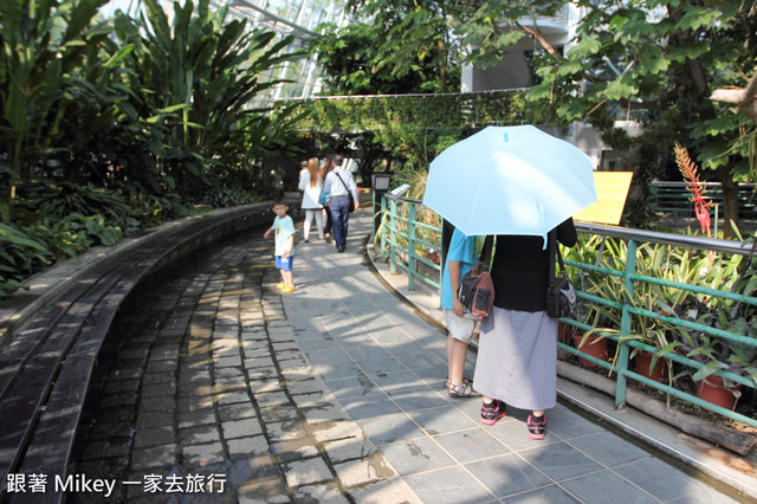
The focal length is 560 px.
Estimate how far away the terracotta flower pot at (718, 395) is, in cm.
326.2
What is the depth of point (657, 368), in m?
3.656
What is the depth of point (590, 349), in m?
4.023
